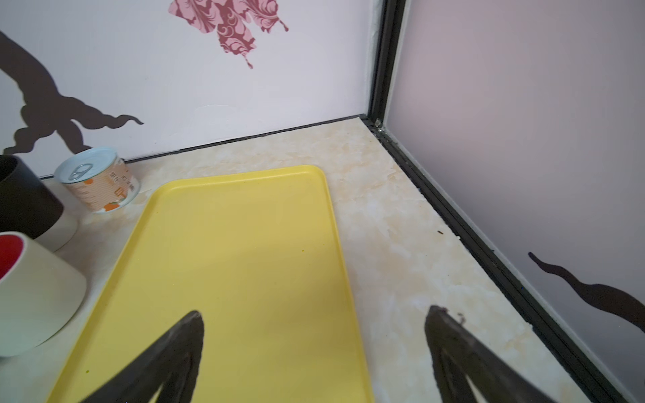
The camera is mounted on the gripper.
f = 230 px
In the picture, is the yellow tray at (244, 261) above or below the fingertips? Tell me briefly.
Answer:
In the picture, the yellow tray at (244, 261) is above the fingertips.
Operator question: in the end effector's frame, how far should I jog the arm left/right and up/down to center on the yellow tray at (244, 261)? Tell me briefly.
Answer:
It's 8.1 cm left and 10.8 cm down.
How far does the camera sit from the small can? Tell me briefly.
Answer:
That's 31.7 cm.
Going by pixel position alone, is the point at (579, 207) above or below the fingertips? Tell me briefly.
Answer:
In the image, the point at (579, 207) is above the fingertips.
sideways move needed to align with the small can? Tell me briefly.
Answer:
Roughly 29.7 cm left for the small can.
